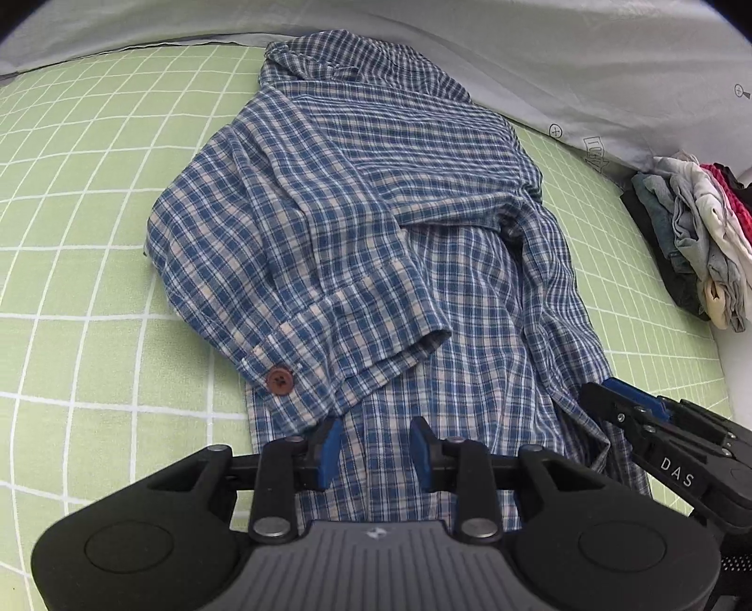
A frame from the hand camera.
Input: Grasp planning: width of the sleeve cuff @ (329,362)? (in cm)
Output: 5.0 cm
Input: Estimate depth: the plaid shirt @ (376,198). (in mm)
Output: 179 mm
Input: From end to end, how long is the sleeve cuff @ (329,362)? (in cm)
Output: 9.5 cm
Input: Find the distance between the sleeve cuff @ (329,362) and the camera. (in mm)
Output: 166 mm
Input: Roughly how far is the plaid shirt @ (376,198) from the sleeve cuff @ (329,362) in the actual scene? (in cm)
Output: 9.1 cm
